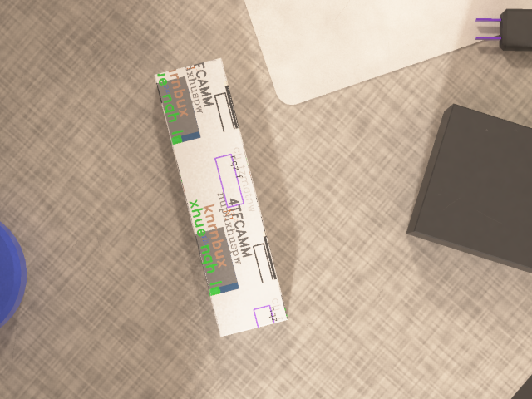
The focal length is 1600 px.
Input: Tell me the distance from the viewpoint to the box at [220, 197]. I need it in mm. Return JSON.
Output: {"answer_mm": 1079}
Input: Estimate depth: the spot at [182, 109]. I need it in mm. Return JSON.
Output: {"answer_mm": 1081}
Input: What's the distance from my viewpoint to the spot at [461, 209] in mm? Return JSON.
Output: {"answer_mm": 1064}
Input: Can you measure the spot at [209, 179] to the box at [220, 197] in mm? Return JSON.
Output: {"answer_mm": 14}
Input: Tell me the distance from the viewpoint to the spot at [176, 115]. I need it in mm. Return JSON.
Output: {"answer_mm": 1081}
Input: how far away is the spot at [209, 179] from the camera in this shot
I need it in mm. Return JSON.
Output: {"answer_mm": 1079}
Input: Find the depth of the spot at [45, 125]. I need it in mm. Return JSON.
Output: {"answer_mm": 1119}
